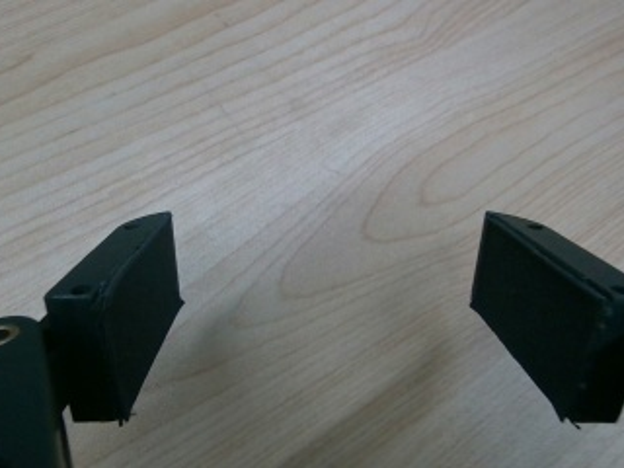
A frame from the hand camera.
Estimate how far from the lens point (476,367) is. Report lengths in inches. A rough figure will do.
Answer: ~4in
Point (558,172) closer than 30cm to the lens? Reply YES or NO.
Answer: YES
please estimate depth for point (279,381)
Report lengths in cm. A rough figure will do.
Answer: ~11cm
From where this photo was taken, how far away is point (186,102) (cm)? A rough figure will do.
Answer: ~14cm
